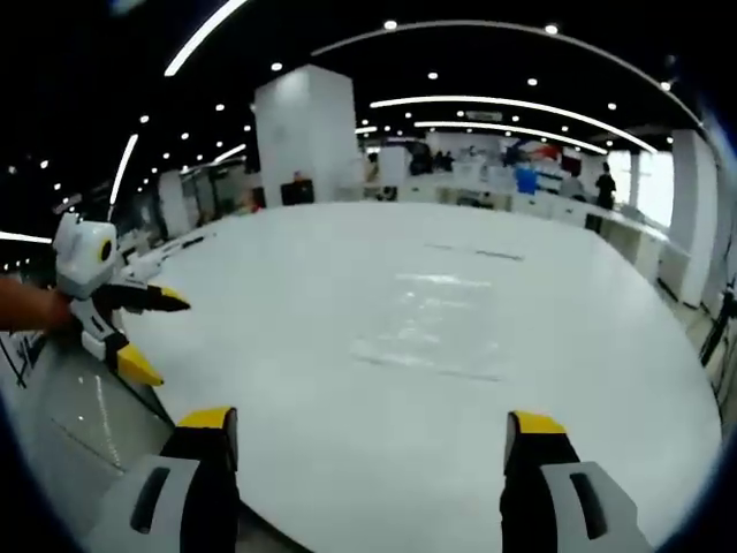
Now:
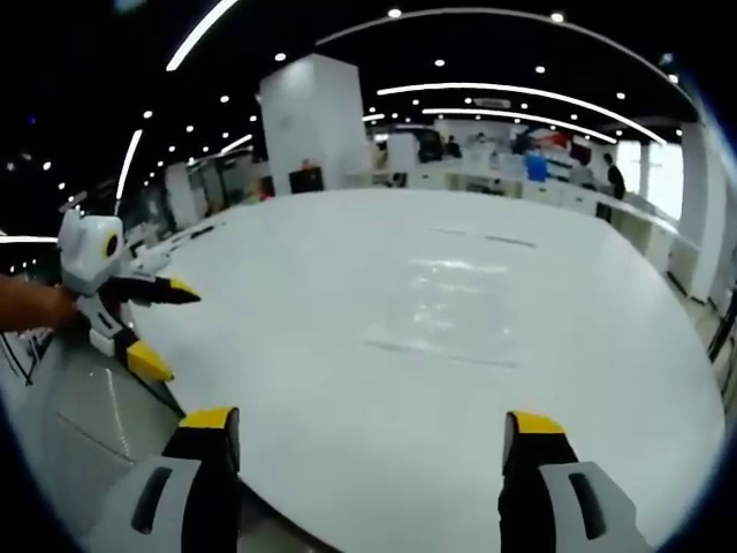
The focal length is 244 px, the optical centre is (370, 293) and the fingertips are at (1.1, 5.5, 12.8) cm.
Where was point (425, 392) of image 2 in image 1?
[413, 404]
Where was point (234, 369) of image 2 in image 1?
[223, 377]
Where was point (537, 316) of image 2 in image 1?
[525, 328]
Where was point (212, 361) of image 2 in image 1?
[201, 368]
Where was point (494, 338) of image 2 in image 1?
[482, 350]
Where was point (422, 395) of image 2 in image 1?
[410, 408]
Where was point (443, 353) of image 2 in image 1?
[432, 366]
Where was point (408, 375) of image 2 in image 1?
[396, 387]
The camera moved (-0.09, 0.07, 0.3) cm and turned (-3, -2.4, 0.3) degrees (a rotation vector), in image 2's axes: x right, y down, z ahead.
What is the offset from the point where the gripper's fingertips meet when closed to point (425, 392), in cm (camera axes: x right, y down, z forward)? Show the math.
Same point in image 1: (413, 404)
Lens distortion: small
With the camera's turn undone = (413, 404) rotated by (3, 2.4, -0.3) degrees = (423, 390)
Parallax in x = 423 - 425 = -2 px, too small to triangulate
Depth by eye: about 20.1 cm
Right of the camera: about 4.9 cm
Down from the camera: about 8.8 cm
Offset = (right, down, depth) - fingertips = (4.9, 8.8, 20.1) - (1.1, 5.5, 12.8) = (3.8, 3.3, 7.3) cm
If I closed now, would that point be between the fingertips? no
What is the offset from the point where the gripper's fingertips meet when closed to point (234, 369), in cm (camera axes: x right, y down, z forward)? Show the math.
Same point in image 1: (223, 377)
Lens distortion: too large to triangulate
Depth by eye: about 24.0 cm
Right of the camera: about -15.6 cm
Down from the camera: about 8.7 cm
Offset = (right, down, depth) - fingertips = (-15.6, 8.7, 24.0) - (1.1, 5.5, 12.8) = (-16.7, 3.2, 11.2) cm
If I closed now, would that point be between the fingertips? no
